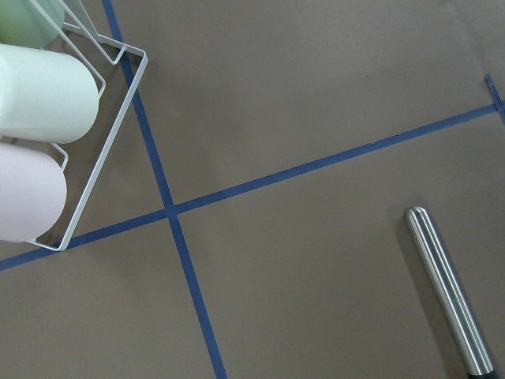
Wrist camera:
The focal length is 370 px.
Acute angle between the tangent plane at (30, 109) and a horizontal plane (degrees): 79 degrees
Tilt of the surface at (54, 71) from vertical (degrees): 29 degrees
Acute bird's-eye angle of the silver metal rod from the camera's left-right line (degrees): 70 degrees
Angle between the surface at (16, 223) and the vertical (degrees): 12 degrees
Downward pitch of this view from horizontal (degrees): 79 degrees
